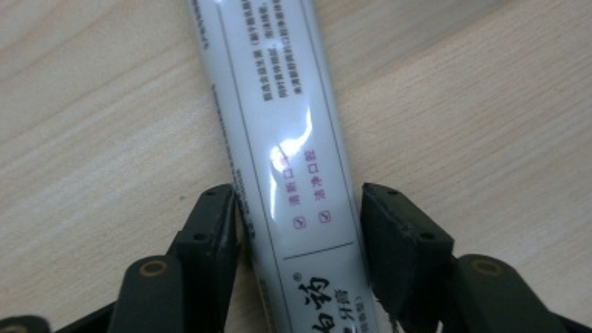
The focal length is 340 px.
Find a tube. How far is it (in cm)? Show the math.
Position in the image: (292, 154)
Edge pixels: (240, 197), (348, 171)
Span in pixels = √((348 - 240)² + (197 - 171)²) = 111 px
Physical span ≈ 2.8 cm
Distance from the camera = focal length · physical span / span in pixels = 340 · 2.8 / 111 = 8.6 cm
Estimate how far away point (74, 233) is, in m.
0.111
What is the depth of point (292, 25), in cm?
8.7
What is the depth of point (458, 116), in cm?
11.3
